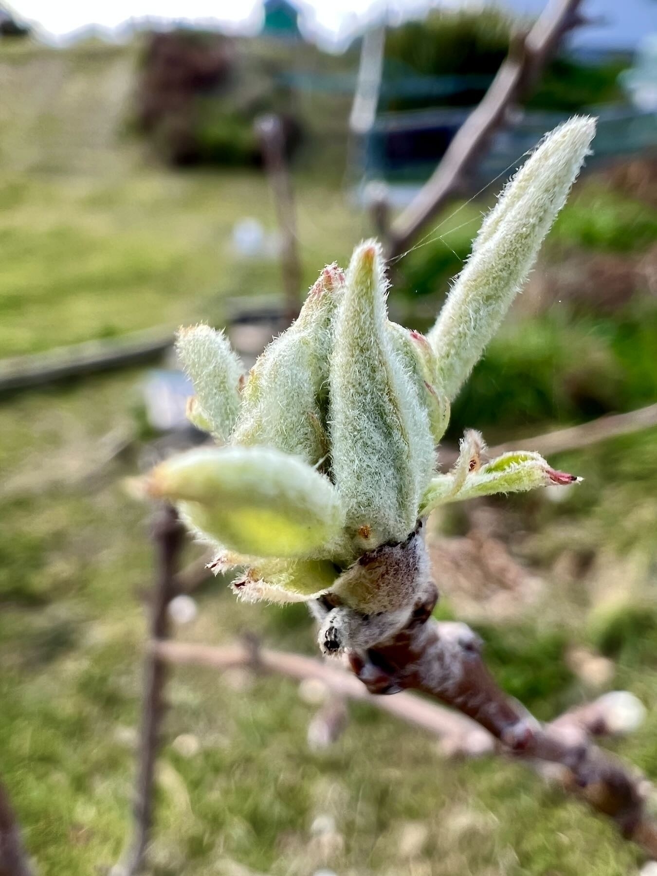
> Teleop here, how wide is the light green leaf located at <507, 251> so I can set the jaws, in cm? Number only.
0.6
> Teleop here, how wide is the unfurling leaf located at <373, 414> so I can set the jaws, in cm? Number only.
0.9
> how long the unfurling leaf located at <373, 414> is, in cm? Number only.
2.8
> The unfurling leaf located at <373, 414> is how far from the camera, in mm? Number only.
88
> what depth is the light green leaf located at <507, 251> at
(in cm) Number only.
9.2
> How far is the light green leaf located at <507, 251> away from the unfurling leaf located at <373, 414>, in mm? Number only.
21
